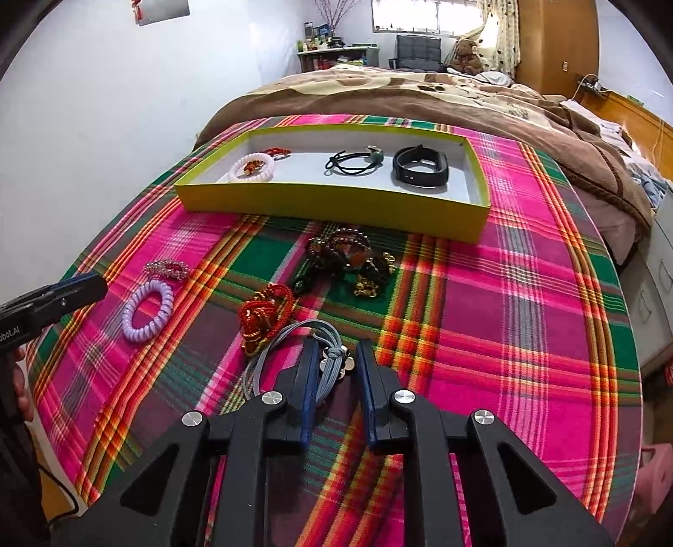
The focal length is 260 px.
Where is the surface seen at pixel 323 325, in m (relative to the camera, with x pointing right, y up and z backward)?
(-0.007, -0.027, -0.135)

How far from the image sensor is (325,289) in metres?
0.159

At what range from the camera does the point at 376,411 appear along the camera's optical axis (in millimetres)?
73

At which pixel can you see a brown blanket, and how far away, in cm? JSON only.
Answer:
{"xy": [422, 98], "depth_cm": 71.0}

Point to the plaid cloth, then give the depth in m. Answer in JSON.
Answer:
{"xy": [528, 315], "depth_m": 0.130}

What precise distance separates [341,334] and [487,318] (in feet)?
0.282

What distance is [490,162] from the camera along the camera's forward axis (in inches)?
10.38

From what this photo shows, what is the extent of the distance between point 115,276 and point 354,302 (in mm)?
231

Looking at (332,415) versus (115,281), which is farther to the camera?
(115,281)

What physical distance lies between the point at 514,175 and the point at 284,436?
33.3 cm

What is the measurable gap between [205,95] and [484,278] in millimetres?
1927

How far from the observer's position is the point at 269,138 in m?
0.309

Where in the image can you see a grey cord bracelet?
(290, 349)

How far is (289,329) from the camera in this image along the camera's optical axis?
0.135m

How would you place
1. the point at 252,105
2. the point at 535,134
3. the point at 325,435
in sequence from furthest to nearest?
the point at 252,105 → the point at 535,134 → the point at 325,435

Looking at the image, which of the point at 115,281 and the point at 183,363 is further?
the point at 115,281

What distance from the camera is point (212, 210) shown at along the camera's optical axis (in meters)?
0.229

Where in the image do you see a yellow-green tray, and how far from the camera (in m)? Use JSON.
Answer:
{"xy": [337, 200], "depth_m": 0.181}

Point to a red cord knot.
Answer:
(264, 315)

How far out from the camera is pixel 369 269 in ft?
0.493

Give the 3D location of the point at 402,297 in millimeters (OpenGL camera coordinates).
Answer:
(39, -14, -149)

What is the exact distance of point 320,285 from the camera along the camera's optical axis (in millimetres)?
161

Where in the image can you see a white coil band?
(252, 167)
